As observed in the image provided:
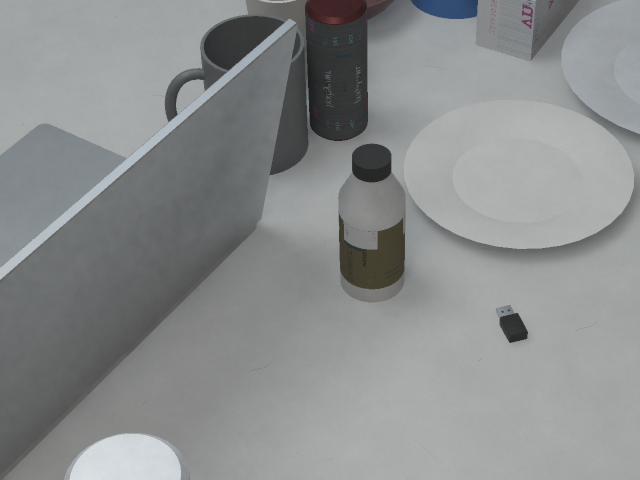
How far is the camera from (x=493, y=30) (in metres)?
1.398

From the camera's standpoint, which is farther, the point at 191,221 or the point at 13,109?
the point at 13,109

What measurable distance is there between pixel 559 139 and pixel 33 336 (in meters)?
0.547

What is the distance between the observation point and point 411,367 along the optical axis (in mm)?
1119

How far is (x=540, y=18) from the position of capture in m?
1.380

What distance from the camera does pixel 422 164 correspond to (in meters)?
1.274

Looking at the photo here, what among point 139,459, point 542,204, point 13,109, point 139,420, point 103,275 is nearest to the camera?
point 139,459

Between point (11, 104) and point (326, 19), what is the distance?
33.3cm

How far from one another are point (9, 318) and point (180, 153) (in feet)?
0.569

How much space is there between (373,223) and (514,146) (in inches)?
9.51

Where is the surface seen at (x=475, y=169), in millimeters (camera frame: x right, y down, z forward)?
(136, -62, 1280)

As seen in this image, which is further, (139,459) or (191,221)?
(191,221)

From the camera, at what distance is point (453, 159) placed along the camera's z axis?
4.227ft

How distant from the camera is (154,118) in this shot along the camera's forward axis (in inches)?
53.20

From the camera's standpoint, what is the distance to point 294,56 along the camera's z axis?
1.280 m

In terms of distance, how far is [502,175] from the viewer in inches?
50.12

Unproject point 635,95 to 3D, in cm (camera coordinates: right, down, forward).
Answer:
(29.1, -13.3, 135.0)
